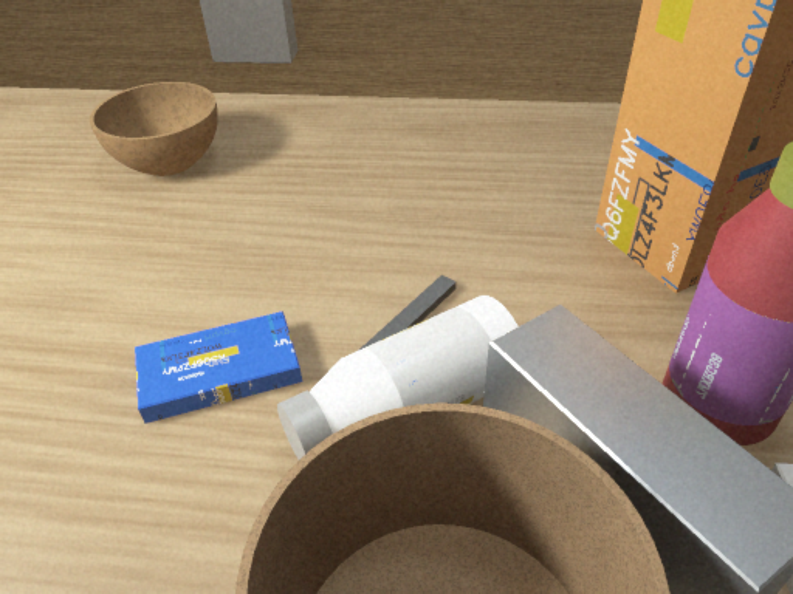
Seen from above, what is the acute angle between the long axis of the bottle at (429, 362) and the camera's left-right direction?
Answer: 31°
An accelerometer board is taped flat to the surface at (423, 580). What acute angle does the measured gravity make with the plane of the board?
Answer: 90°
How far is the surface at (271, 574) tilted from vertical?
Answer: 1°
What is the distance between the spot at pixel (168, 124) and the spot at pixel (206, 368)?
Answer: 253 mm
